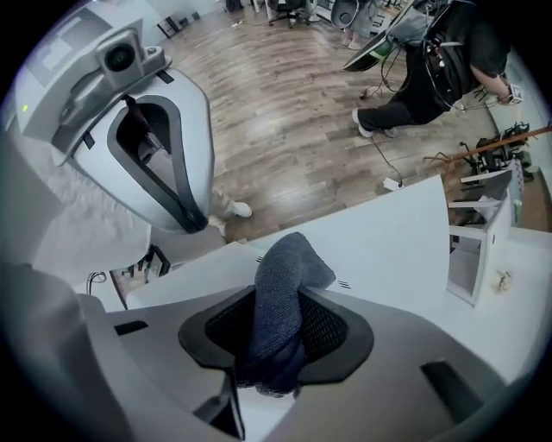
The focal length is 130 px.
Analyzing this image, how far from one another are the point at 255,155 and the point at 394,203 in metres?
1.06

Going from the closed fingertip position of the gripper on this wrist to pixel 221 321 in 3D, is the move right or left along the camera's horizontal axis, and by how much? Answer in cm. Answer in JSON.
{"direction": "left", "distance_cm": 2.4}

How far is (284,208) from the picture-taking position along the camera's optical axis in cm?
104.3

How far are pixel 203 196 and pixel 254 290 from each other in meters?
0.08

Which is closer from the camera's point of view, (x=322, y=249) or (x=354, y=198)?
(x=322, y=249)

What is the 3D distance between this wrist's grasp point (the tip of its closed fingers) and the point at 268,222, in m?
0.97

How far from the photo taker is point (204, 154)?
2.63 inches

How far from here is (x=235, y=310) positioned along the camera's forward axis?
0.235ft

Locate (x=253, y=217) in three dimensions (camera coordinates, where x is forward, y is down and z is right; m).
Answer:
(1.084, -0.056, -0.203)

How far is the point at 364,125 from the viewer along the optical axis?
2.470ft

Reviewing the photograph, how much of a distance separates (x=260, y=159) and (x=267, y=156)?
0.06m

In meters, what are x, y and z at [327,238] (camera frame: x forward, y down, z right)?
(0.286, 0.034, 0.114)

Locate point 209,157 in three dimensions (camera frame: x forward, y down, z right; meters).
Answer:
(0.069, -0.040, -0.041)

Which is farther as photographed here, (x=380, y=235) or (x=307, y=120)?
(x=307, y=120)

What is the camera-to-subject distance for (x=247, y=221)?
1.09 meters

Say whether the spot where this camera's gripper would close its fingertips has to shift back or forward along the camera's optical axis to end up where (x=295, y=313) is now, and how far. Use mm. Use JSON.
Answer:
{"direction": "back", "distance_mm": 25}

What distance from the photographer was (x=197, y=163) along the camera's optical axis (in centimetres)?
6.6

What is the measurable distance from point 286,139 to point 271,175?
0.35 metres

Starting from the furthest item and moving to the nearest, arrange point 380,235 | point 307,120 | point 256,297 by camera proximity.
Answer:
point 307,120 > point 380,235 > point 256,297

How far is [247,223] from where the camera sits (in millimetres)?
1095

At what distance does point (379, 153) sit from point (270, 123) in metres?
1.02

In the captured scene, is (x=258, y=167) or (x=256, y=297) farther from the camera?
(x=258, y=167)

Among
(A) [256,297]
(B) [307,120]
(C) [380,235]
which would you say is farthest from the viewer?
(B) [307,120]

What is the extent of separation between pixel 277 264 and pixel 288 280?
16 mm

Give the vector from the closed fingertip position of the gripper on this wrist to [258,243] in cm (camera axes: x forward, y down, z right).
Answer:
(20.0, -0.7, -3.8)

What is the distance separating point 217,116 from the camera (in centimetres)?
107.3

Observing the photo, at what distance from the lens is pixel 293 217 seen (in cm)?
103.7
